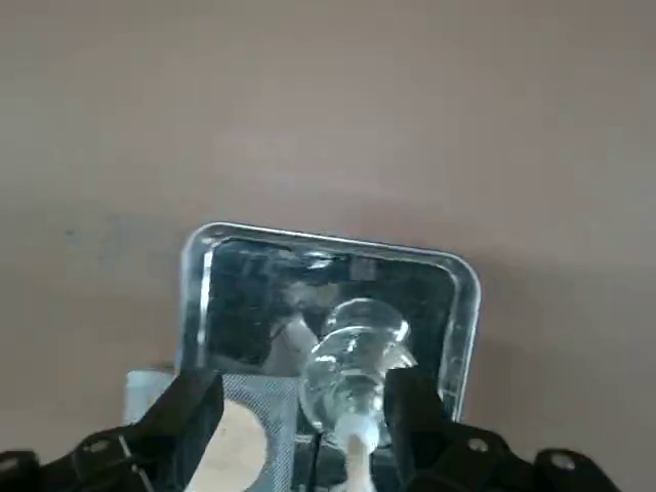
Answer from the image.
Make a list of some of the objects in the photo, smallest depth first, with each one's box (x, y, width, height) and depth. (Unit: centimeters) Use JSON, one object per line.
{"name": "silver metal tray", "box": [176, 222, 305, 268], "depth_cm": 29.7}
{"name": "clear plastic blister packet", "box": [124, 370, 174, 122], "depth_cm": 29.9}

